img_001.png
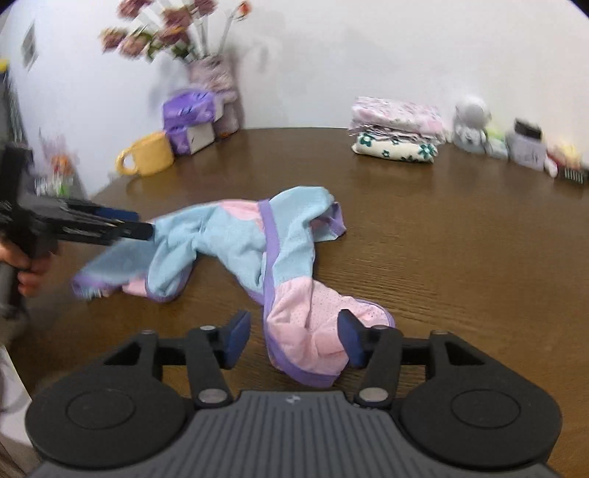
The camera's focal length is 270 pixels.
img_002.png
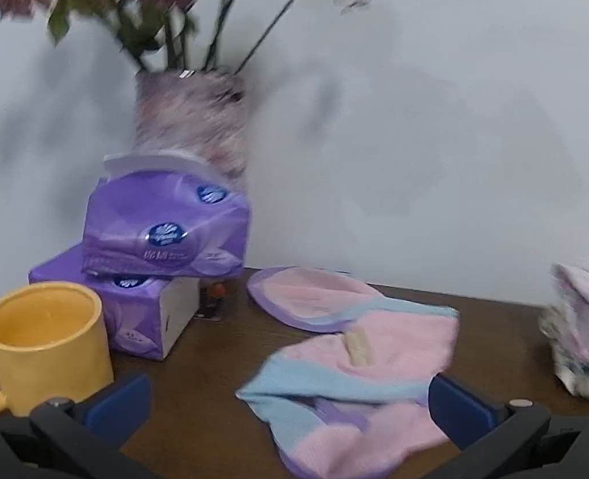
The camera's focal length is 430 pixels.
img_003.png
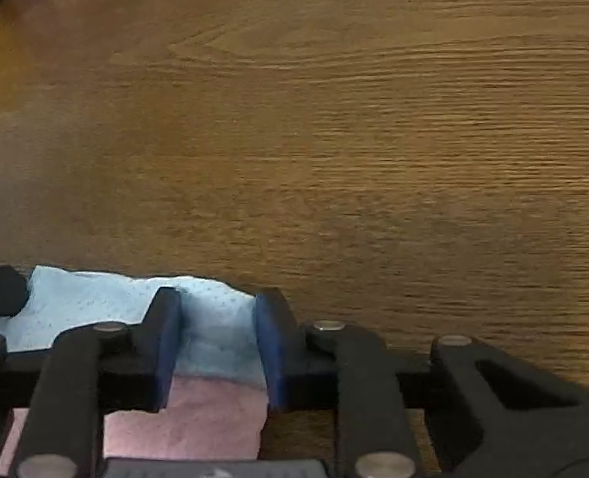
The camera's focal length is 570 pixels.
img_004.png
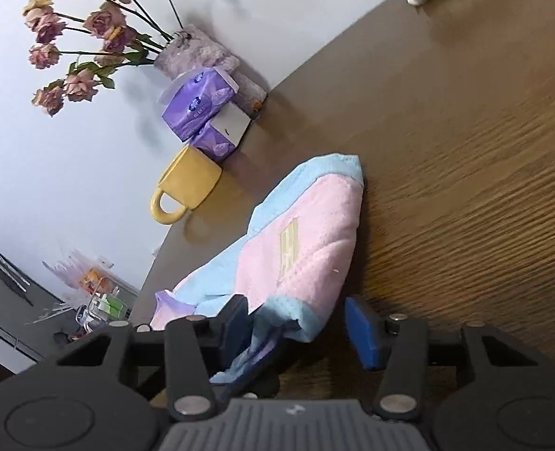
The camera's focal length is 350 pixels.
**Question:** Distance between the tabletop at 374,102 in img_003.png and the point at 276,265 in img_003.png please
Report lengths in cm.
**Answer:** 8.8 cm.

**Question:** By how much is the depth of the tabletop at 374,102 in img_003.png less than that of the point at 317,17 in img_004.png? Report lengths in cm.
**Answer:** 38.1 cm.

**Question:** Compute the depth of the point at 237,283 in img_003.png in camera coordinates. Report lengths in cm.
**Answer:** 21.5 cm.

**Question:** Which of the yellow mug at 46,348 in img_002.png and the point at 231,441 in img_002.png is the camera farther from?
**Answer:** The point at 231,441 in img_002.png.

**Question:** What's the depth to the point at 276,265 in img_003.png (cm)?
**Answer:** 21.5 cm.

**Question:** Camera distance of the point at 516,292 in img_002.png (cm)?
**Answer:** 56.3 cm.

